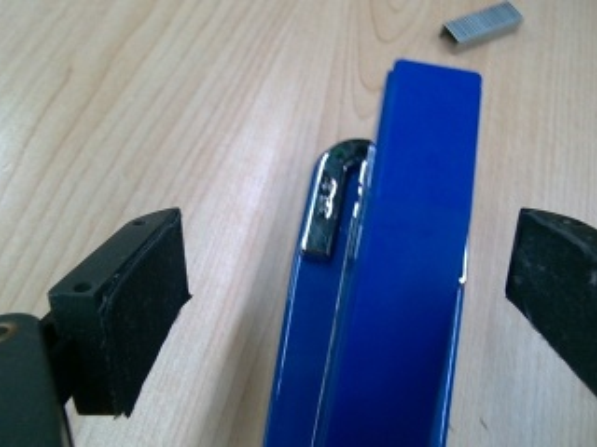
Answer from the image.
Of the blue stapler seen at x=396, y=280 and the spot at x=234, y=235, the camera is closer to the blue stapler seen at x=396, y=280.
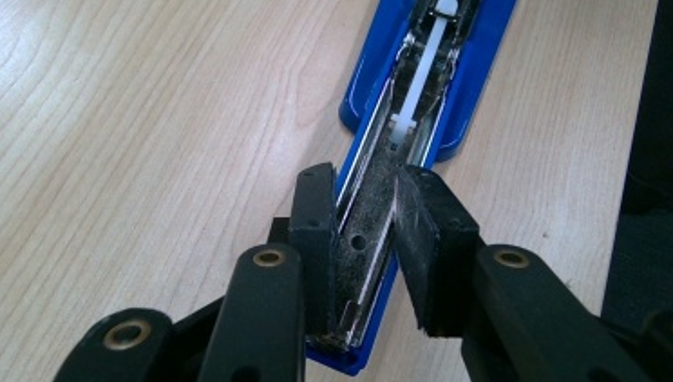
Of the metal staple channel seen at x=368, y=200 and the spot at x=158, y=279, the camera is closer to the metal staple channel seen at x=368, y=200.
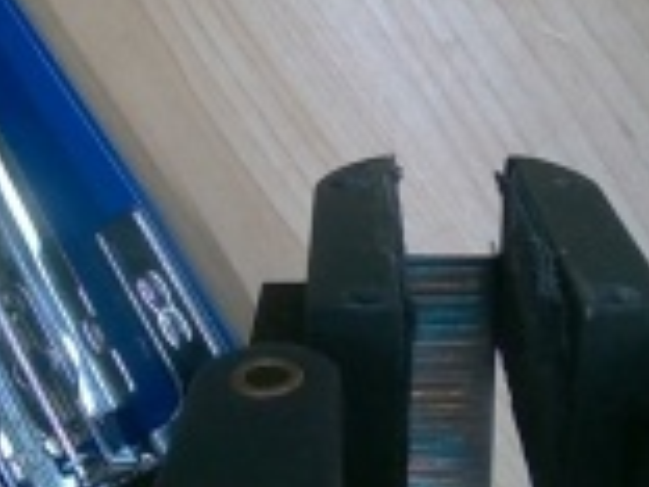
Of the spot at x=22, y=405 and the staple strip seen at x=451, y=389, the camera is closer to the staple strip seen at x=451, y=389.
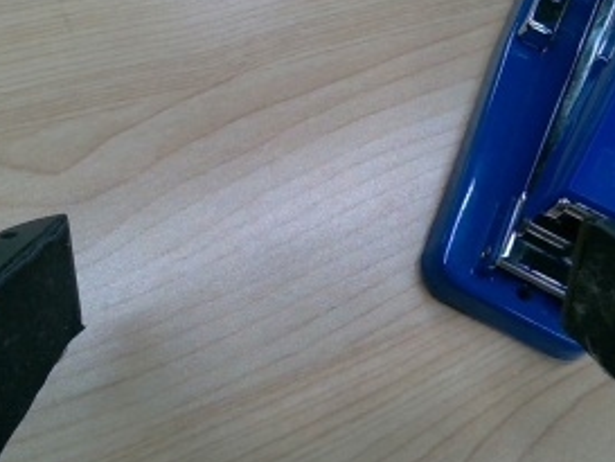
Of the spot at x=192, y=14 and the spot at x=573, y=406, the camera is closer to the spot at x=573, y=406.
